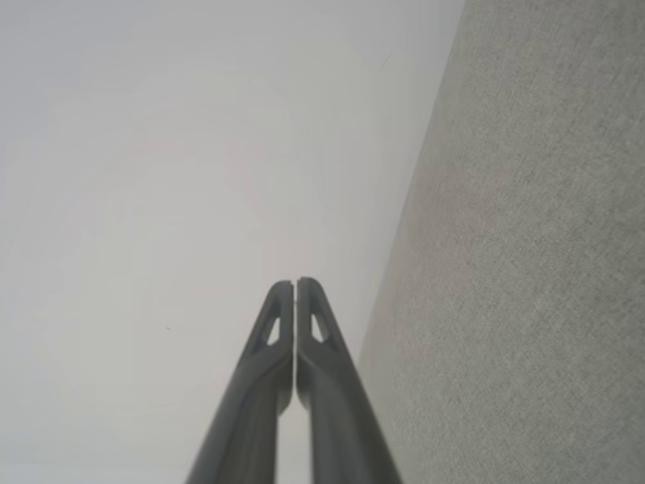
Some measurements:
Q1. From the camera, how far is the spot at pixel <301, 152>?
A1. The depth is 52.6 centimeters.

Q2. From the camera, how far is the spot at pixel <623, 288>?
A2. The depth is 16.1 centimeters.

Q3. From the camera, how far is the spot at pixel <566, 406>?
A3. The depth is 18.6 centimeters.

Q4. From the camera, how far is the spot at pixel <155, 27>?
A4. The depth is 43.0 centimeters.

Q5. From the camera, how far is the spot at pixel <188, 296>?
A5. The depth is 59.9 centimeters.

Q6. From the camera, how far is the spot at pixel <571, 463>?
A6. The depth is 18.2 centimeters.

